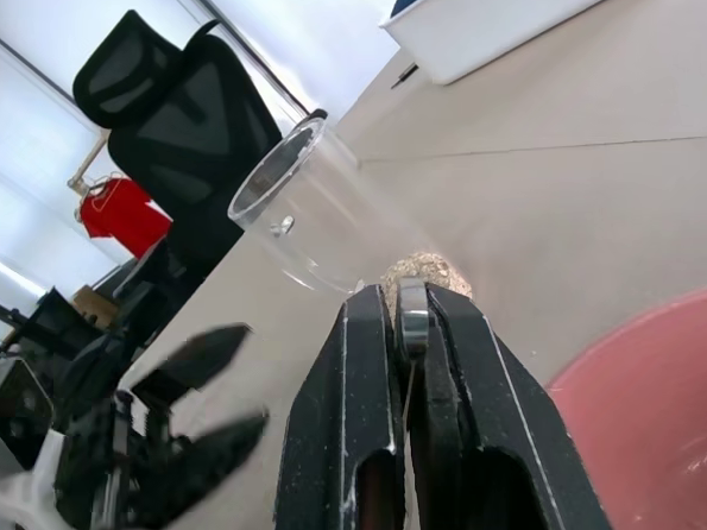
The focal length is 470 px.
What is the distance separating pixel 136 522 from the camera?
0.193 m

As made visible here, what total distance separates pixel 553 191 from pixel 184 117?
1.036 metres

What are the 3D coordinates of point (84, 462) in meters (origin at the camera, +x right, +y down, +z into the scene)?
(-0.114, 0.084, 0.197)

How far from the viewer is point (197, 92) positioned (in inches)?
41.75

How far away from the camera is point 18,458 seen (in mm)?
197

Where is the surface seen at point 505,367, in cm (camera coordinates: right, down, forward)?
(2.2, 1.5, 6.7)

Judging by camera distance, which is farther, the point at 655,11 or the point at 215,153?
the point at 215,153

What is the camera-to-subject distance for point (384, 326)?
0.075 metres

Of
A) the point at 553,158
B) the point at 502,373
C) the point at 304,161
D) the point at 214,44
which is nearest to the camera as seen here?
the point at 502,373

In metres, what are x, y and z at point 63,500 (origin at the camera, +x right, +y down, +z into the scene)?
(-0.121, 0.099, 0.194)

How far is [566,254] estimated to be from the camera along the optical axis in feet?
0.717

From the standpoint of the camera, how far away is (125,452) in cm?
20.5

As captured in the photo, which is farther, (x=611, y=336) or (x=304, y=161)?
(x=304, y=161)

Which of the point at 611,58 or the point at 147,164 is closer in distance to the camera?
the point at 611,58

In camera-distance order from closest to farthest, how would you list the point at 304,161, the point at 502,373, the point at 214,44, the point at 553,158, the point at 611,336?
the point at 502,373, the point at 611,336, the point at 304,161, the point at 553,158, the point at 214,44

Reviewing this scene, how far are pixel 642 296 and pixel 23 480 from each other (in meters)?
0.262

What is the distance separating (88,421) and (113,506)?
0.041 metres

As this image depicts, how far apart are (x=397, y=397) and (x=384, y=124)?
51.3 centimetres

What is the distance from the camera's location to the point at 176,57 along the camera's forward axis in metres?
1.012

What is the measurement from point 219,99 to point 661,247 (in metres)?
1.039

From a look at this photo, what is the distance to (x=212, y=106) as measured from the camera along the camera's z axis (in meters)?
1.074

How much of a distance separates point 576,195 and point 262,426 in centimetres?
19.2

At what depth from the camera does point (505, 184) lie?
29.3cm
